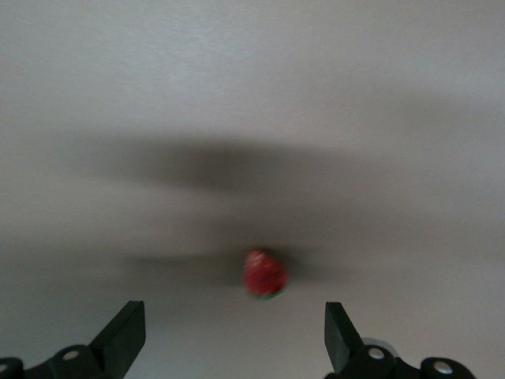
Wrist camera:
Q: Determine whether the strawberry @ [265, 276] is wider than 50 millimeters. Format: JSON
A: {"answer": false}
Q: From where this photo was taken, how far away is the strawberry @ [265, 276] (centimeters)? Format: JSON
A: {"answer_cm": 22}
